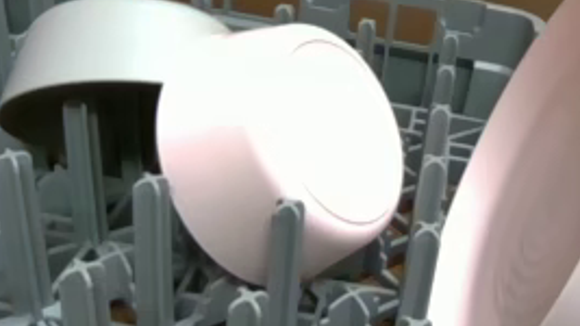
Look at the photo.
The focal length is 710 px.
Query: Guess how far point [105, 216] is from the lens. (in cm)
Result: 36.0 cm
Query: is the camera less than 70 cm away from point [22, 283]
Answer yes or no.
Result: yes
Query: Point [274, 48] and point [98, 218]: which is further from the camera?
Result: point [98, 218]
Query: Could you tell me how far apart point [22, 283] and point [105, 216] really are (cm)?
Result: 6.0 cm
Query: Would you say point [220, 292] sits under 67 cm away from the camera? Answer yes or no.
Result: yes
